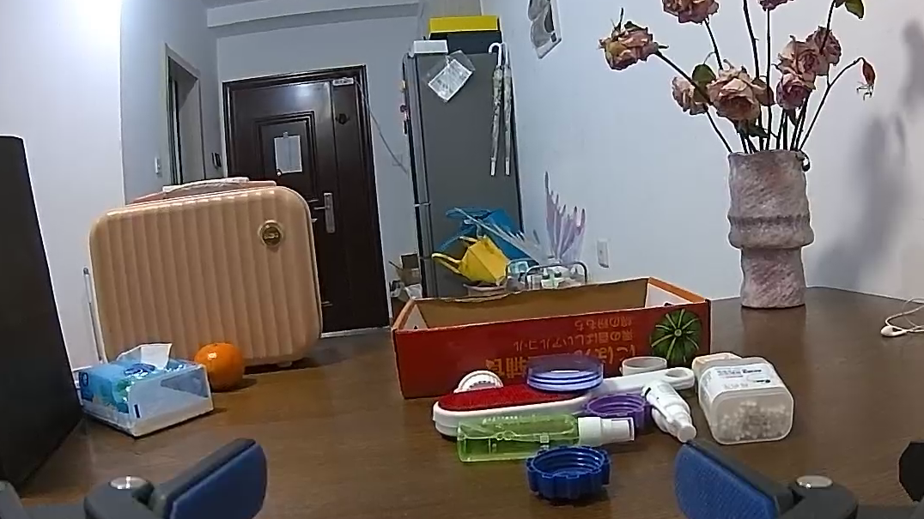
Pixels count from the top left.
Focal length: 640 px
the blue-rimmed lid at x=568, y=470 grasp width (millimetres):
52
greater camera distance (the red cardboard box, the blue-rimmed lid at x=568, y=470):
red cardboard box
